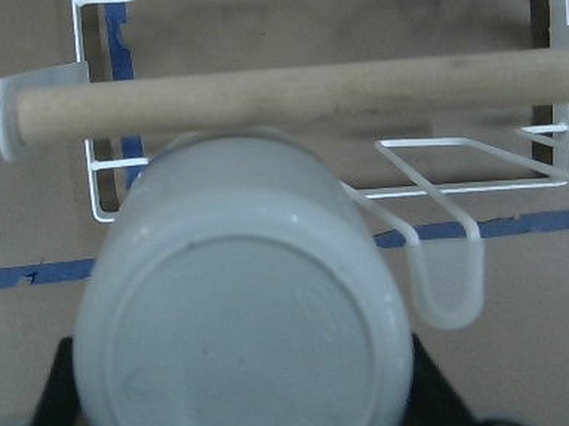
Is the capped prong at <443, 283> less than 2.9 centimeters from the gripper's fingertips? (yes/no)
No

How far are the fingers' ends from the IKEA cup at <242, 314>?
3.1 centimeters

